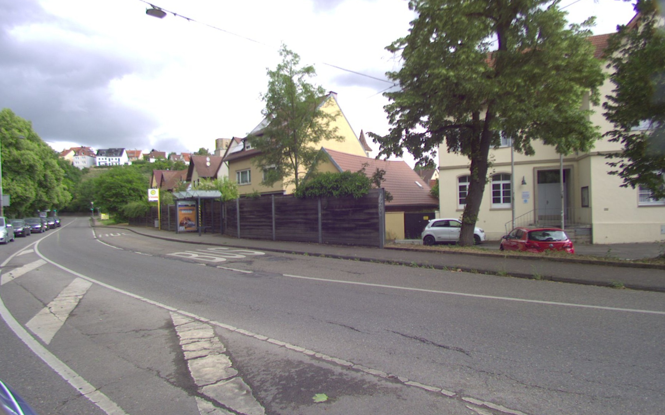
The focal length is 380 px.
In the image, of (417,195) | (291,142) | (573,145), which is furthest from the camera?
(417,195)

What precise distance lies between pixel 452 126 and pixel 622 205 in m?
11.5

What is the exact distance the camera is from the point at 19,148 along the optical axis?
158ft

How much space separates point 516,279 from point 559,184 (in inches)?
736

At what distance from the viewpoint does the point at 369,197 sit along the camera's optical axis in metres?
13.7

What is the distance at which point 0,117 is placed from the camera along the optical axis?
4811cm

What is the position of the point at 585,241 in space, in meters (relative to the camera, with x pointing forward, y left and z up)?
(20.43, -13.16, -1.73)

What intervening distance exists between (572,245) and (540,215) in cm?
1153

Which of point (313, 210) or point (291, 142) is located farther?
point (291, 142)

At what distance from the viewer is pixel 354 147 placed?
4026 cm

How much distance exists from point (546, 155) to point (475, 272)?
57.5 ft

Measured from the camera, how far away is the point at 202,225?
1036 inches

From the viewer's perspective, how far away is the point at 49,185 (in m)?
57.5

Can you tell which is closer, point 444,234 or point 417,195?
point 444,234

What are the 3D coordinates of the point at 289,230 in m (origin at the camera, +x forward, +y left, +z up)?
(16.74, 1.91, -0.99)

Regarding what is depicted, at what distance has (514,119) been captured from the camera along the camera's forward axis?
14.4 meters

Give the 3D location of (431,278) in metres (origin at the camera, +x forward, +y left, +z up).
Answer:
(8.62, -2.20, -1.54)

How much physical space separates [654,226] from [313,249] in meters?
17.4

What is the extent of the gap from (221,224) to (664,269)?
66.0 ft

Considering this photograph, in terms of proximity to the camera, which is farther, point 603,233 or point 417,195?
point 417,195

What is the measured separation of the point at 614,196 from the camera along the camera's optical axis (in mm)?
19950

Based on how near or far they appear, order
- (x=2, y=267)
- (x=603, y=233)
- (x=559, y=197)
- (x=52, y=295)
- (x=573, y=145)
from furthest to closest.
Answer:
(x=559, y=197) > (x=603, y=233) > (x=573, y=145) > (x=2, y=267) > (x=52, y=295)

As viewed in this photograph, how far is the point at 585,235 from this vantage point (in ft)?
67.1
